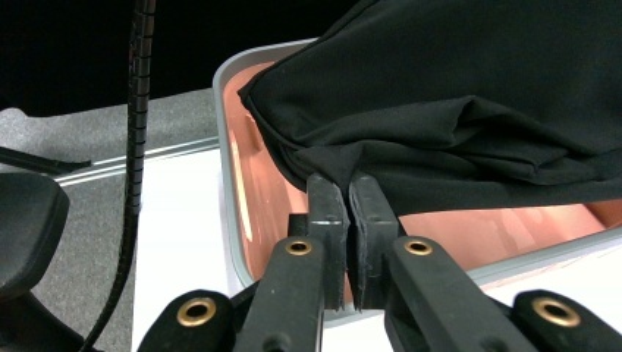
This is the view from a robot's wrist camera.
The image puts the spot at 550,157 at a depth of 121 millimetres.
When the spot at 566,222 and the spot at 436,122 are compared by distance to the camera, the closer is the spot at 436,122.
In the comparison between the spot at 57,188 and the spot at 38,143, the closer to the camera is the spot at 57,188.
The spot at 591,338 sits 48 millimetres from the camera.
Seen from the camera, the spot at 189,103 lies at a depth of 1302 millimetres.
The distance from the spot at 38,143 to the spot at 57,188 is 1334 millimetres.
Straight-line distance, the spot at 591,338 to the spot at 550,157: 94 millimetres.
